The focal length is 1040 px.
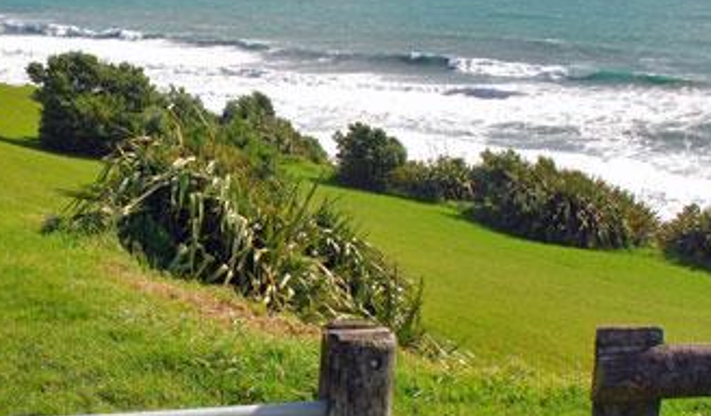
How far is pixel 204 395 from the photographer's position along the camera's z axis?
22.1 feet

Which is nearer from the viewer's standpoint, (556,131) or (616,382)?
(616,382)

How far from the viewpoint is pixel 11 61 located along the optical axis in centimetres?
5632

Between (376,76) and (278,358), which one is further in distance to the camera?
(376,76)

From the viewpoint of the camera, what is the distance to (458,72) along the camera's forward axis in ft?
198

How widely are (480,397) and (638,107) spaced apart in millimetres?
42570

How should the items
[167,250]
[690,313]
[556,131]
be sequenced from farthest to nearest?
1. [556,131]
2. [690,313]
3. [167,250]

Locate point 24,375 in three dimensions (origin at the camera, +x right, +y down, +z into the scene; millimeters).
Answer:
(-2249, 1154, 6841)

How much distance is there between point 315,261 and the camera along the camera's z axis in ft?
37.9

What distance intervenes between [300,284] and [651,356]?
23.8ft

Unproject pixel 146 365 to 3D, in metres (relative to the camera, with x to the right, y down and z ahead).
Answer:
(-1.44, 1.09, 7.05)

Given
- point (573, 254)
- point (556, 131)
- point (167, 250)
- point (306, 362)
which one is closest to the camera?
point (306, 362)

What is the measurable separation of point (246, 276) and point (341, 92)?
40.4 m

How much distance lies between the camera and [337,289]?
11.5m

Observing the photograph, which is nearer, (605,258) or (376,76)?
(605,258)

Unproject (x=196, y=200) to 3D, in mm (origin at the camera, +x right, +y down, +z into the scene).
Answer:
(-1747, -82, 11256)

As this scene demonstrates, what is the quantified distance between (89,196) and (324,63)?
166ft

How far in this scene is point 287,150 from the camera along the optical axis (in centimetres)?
3129

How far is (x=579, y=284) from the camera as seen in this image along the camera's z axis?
64.6ft

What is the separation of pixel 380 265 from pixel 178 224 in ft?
8.87

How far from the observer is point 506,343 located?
13.3 meters

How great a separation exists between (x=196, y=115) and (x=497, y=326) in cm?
962

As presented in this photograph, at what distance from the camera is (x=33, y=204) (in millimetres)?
13406
